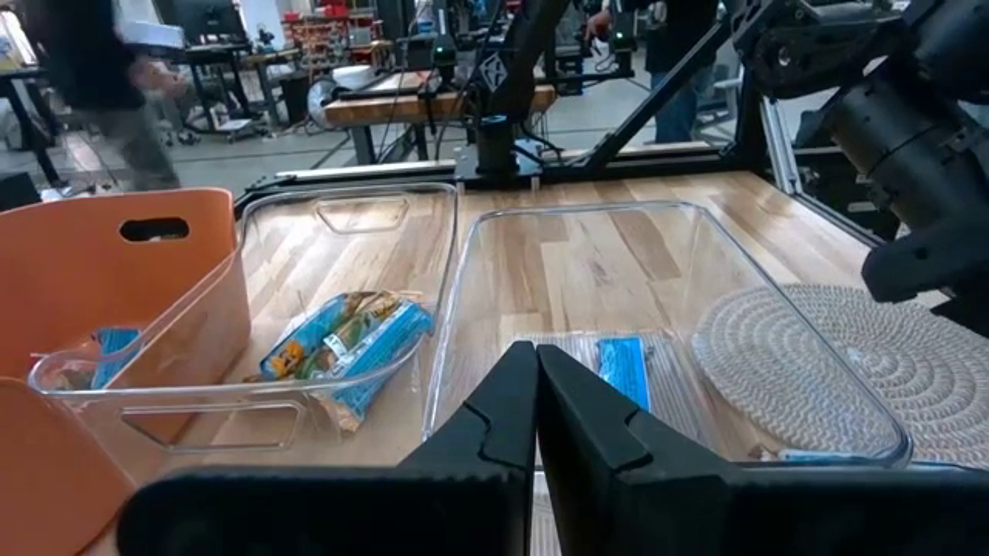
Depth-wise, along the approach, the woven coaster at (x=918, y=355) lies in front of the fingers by 8 in.
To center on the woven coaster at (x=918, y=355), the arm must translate right.
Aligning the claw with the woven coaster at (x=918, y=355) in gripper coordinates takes 11 in right and 4 in down.
